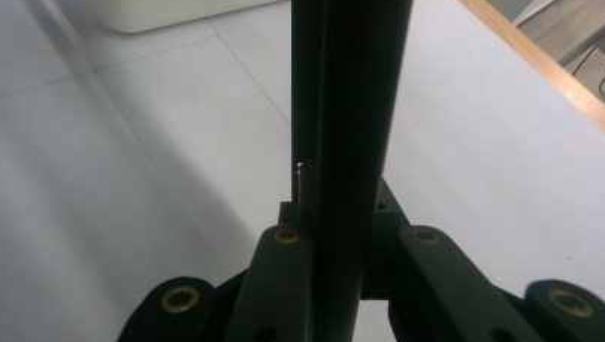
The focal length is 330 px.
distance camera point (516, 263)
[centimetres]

That's 22.9 cm.

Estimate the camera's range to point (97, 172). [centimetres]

About 18.4 cm from the camera.

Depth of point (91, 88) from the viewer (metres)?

Estimated at 0.206 m.

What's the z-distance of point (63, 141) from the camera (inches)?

Estimated at 7.4 in.

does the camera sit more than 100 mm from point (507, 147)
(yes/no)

Yes.

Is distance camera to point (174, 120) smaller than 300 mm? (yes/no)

Yes.

